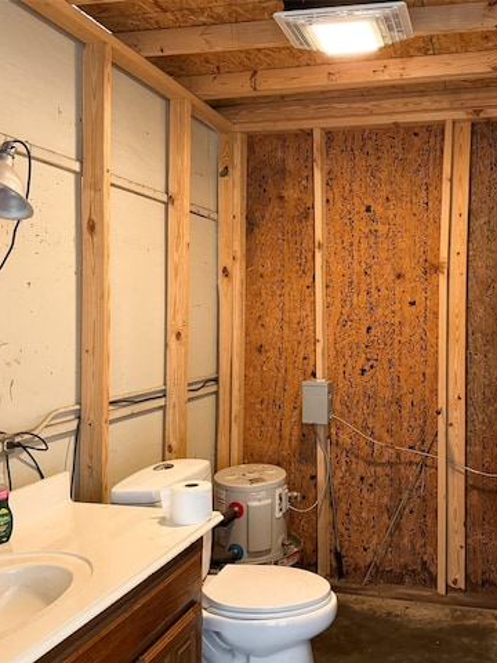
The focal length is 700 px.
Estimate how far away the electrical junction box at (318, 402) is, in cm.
369.1
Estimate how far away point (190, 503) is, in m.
2.07
